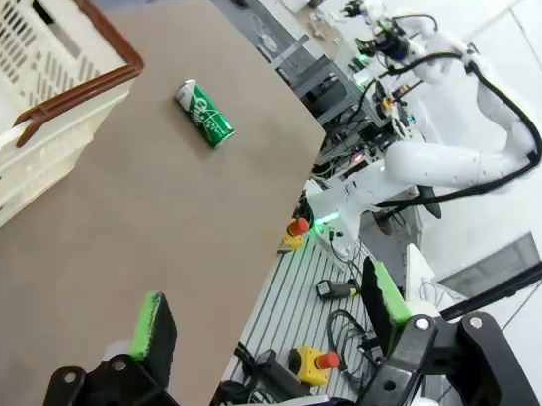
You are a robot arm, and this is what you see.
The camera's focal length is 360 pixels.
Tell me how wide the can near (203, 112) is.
0.054 m
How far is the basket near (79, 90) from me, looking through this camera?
0.255 m
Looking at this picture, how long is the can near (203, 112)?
0.131 m
